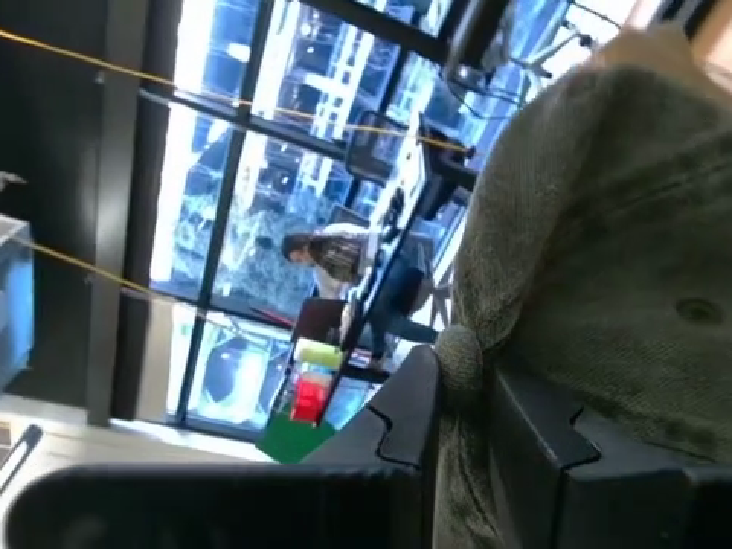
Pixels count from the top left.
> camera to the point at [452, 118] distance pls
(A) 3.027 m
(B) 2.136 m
(A) 3.027 m
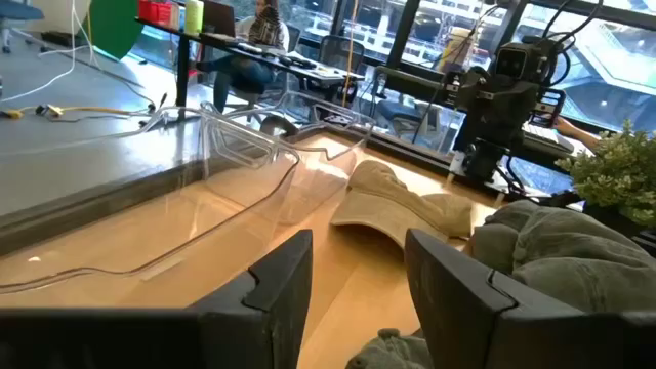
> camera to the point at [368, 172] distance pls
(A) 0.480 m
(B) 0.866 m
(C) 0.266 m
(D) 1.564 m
(A) 0.480 m
